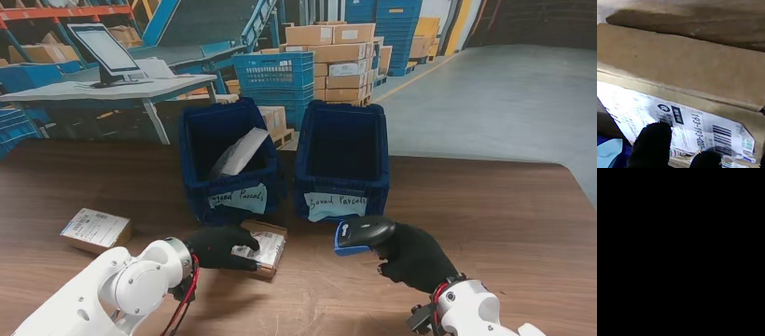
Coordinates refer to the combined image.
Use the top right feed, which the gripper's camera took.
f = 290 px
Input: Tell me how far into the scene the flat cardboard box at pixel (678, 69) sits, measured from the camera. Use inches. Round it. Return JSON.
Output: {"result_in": 5}
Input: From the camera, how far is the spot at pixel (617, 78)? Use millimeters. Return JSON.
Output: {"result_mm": 127}
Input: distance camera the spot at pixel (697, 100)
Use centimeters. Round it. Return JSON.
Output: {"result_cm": 11}
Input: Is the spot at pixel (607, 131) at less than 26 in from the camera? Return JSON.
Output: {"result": true}
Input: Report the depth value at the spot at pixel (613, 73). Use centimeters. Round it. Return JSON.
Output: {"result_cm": 13}
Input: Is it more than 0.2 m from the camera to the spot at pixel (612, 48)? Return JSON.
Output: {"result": false}
